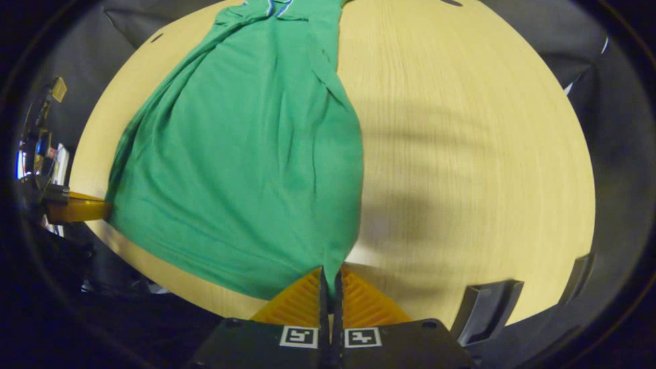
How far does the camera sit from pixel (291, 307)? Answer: 0.092 m
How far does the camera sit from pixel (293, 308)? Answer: 0.091 m
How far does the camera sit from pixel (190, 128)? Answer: 0.186 m
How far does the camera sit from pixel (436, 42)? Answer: 0.187 m
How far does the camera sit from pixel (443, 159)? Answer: 0.152 m
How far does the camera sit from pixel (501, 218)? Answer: 0.131 m
